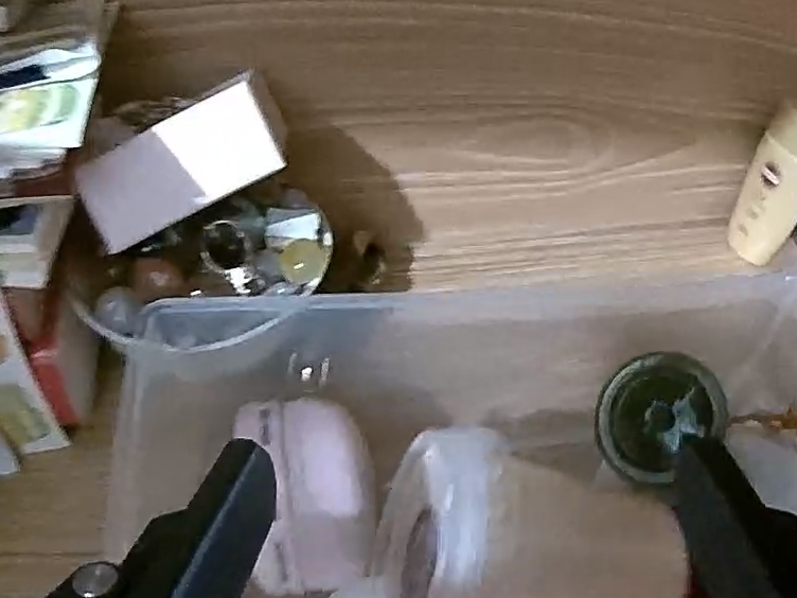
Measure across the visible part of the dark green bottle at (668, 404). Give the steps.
Real span ≈ 4.2 cm
Opposite edges: (604, 461), (709, 370)
Span in the image = √((709 - 604)² + (461 - 370)²) = 139 px
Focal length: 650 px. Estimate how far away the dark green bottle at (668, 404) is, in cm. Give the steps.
Distance from the camera = focal length × real span / span in the image = 650 × 4.2 / 139 = 19.6 cm
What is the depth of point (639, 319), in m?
0.243
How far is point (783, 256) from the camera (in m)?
0.404
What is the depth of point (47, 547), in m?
0.187
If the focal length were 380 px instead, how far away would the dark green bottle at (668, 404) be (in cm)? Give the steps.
Distance from the camera = focal length × real span / span in the image = 380 × 4.2 / 139 = 11.5 cm
